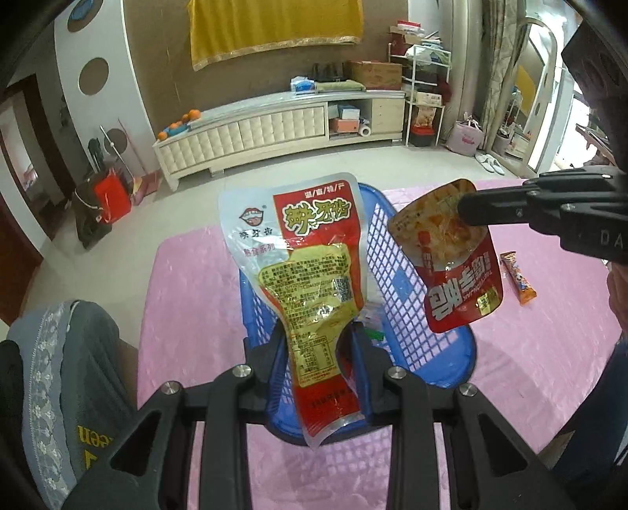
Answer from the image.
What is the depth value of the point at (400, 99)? 128 centimetres.
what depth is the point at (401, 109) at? 134 centimetres.
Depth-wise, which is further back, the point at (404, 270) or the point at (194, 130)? The point at (194, 130).
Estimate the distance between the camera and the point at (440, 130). 145 centimetres.
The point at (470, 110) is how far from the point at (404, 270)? 194 centimetres.
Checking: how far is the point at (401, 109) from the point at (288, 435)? 179 centimetres.
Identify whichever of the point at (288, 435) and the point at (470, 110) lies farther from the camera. The point at (470, 110).
